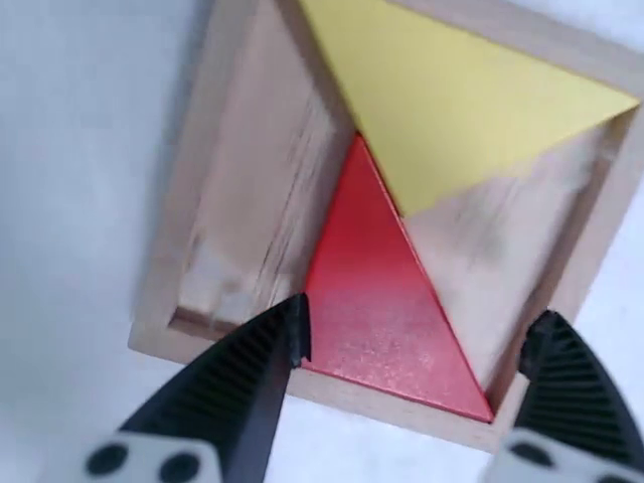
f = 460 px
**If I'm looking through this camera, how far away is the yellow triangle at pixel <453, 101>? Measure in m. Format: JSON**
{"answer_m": 0.133}

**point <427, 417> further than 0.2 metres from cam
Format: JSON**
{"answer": false}

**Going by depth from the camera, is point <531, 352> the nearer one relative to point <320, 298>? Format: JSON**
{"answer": true}

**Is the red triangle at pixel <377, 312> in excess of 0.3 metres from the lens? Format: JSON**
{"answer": false}

